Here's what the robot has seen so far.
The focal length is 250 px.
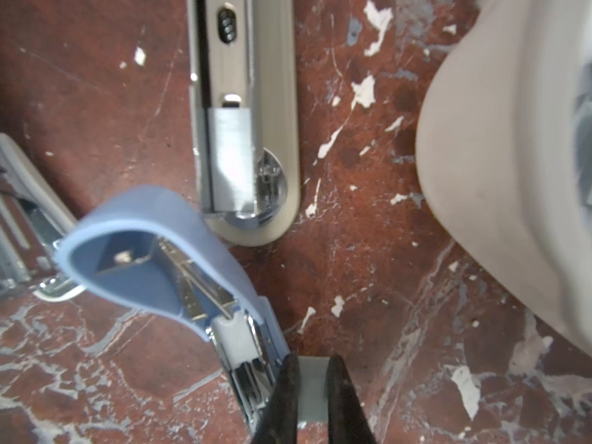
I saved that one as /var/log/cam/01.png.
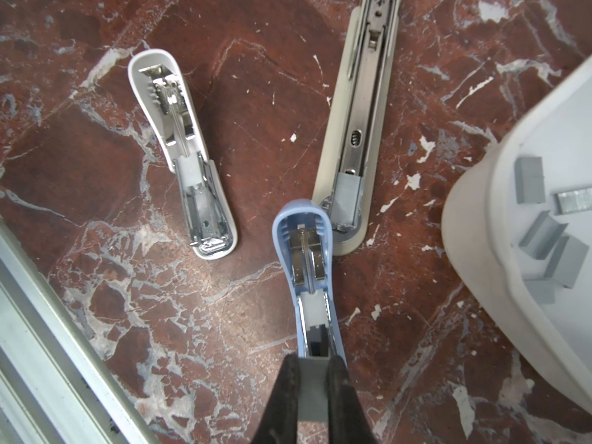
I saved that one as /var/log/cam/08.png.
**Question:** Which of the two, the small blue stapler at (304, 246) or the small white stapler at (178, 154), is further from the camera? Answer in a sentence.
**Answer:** That would be the small white stapler.

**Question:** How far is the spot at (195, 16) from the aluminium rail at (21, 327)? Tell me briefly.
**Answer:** approx 22.4 cm

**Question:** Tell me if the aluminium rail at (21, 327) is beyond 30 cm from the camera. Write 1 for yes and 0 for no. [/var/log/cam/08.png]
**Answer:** 0

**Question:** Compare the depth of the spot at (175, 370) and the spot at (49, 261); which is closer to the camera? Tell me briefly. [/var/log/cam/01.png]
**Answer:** The spot at (49, 261).

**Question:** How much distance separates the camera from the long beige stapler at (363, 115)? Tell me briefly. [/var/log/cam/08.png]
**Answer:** Close to 13.8 cm.

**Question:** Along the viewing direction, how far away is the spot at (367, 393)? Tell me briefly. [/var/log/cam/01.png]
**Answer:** Approximately 11.3 cm.

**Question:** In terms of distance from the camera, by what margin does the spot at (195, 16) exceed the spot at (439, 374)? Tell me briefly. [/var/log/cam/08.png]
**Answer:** Looks like 3.5 cm.

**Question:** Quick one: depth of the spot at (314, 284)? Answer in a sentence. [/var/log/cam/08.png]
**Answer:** It's about 13.8 cm away.

